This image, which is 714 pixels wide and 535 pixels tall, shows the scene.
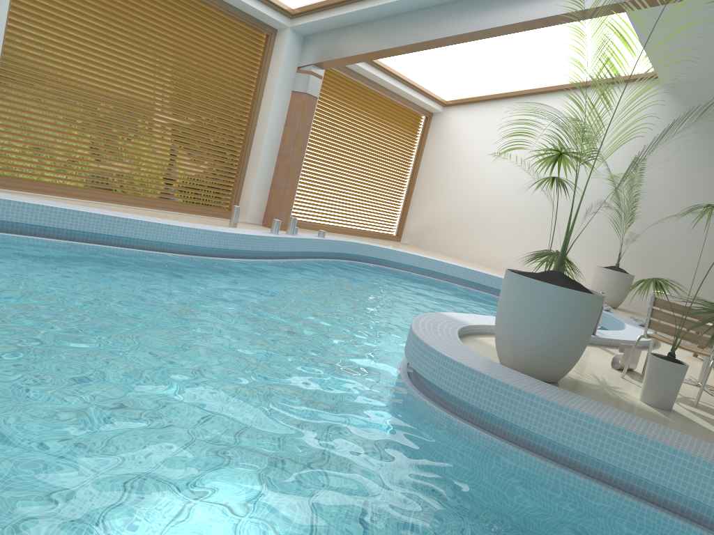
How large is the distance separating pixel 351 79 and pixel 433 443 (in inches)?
376

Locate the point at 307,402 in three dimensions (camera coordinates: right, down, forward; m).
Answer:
(-0.27, 0.73, 3.37)

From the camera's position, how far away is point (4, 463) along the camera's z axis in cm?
210

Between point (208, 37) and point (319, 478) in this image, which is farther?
point (208, 37)

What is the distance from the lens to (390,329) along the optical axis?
5783 mm

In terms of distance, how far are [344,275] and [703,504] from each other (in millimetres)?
5935

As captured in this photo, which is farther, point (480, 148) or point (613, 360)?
point (480, 148)

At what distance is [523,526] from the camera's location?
8.40 feet

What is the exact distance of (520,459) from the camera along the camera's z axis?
3.30 m

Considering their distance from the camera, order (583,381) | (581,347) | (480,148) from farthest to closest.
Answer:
(480,148)
(583,381)
(581,347)

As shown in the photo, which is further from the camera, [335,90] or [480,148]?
[480,148]

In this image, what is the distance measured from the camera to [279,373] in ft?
12.2

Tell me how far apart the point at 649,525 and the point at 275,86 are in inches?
320

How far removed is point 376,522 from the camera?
2.31 m

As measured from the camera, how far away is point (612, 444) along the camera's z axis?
3170 mm

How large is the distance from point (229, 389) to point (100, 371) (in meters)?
0.65

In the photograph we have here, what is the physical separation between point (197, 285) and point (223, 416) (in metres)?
2.85

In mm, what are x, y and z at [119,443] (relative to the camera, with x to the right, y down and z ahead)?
(-930, 690, 2423)

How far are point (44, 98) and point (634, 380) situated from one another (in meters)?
6.90

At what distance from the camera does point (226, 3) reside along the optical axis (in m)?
8.58

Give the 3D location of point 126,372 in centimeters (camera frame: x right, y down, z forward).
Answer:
(-118, 54, 316)

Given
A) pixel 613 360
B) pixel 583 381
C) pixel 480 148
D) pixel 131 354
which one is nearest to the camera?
pixel 131 354

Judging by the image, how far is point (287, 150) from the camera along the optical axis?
32.1 ft
